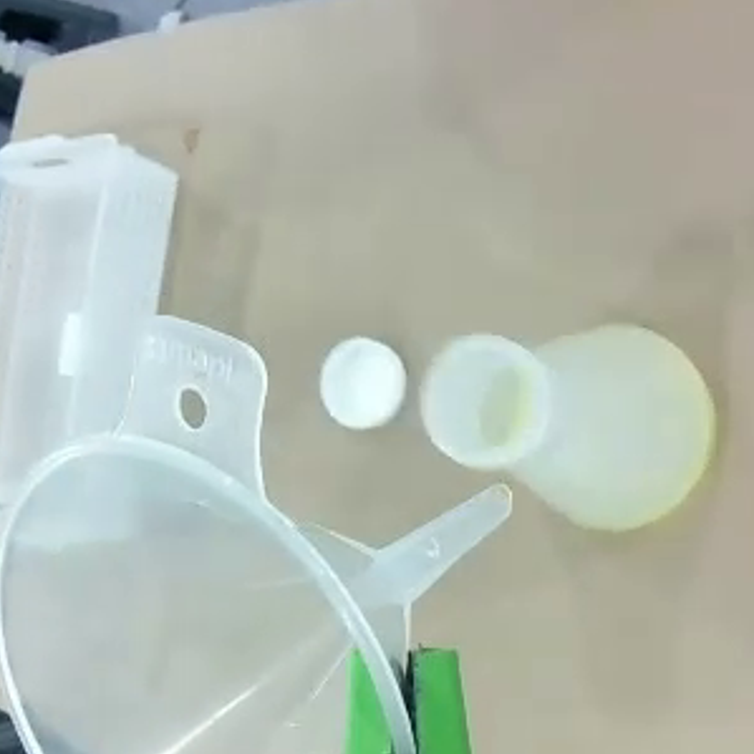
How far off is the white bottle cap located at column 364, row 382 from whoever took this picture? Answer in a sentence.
From where the picture was taken, the white bottle cap located at column 364, row 382 is about 21.3 in away.
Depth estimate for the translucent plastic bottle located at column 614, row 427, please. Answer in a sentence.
Measured from the camera, the translucent plastic bottle located at column 614, row 427 is 13.7 in away.
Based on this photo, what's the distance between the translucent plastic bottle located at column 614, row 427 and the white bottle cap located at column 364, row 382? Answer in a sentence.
Between the translucent plastic bottle located at column 614, row 427 and the white bottle cap located at column 364, row 382, the distance is 8.6 in.
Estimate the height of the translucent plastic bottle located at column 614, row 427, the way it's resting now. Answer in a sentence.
The translucent plastic bottle located at column 614, row 427 stands 6.5 in high.
